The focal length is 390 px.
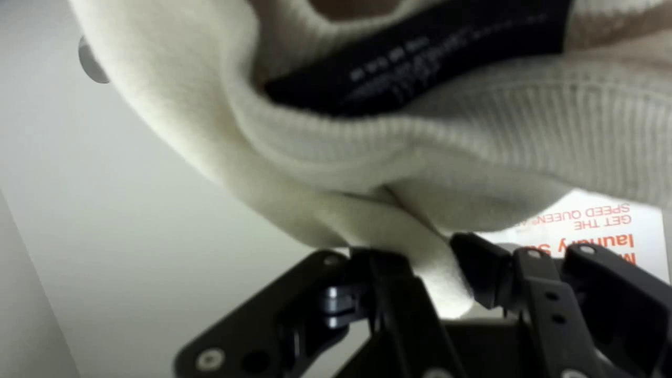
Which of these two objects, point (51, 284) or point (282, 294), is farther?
point (51, 284)

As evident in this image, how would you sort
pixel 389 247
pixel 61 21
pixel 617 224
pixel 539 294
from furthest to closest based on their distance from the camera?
pixel 61 21, pixel 617 224, pixel 389 247, pixel 539 294

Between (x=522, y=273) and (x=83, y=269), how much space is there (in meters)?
1.078

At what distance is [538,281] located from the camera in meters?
0.099

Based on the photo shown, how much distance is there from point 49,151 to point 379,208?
39.59 inches

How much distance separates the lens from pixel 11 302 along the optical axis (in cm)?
89.8

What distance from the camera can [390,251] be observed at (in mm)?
127

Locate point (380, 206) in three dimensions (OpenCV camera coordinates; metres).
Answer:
(0.013, 0.005, 0.125)

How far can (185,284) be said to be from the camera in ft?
2.833

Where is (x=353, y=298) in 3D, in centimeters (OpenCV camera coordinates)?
(0.5, 3.4, 12.1)

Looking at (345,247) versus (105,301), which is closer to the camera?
(345,247)

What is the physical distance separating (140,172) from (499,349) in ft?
2.854

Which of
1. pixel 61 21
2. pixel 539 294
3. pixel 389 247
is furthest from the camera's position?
pixel 61 21

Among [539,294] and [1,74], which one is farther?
[1,74]

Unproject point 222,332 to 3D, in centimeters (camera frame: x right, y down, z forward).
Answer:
(-2.7, 3.3, 9.0)

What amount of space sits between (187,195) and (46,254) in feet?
1.510

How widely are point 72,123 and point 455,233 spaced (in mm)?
948

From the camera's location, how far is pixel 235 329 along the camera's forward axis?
9.0cm

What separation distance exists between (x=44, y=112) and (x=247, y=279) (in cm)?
57.7

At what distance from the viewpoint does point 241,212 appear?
77.7cm

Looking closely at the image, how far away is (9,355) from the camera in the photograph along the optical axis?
0.880 metres

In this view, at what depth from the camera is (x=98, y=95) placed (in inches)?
31.47

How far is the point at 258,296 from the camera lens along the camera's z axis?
0.103m
